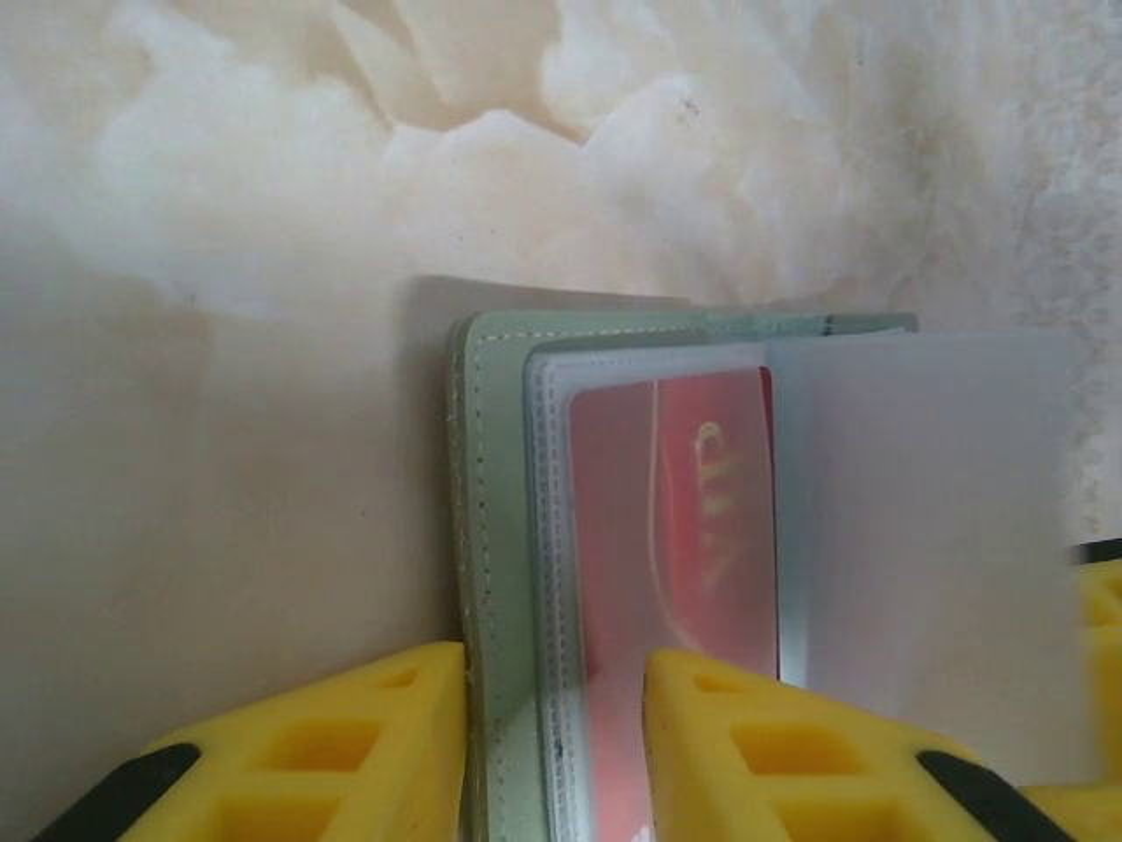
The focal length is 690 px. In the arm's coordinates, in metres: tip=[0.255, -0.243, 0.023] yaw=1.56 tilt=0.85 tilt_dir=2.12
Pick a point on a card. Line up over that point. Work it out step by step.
Card: pixel (672, 455)
Spot straight below the gripper: (538, 671)
Offset right in the picture ≈ 0.028 m
Offset up in the picture ≈ 0.029 m
Picture right, in the arm's axes = (cos(yaw), sin(yaw)) = (cos(1.56), sin(1.56)) = (0.011, 1.000)
Picture up, in the arm's axes = (-sin(yaw), cos(yaw)) = (-1.000, 0.011)
Move = offset right · picture right + offset up · picture up = 0.028 · (0.011, 1.000) + 0.029 · (-1.000, 0.011) = (-0.029, 0.028) m
Goal = tip + move = (0.255, -0.243) + (-0.029, 0.028) = (0.226, -0.215) m
Length of the move = √((-0.029)² + 0.028²) = 0.040 m
Lined up before the move (within 0.02 m)? 0.040 ≥ 0.02, so no
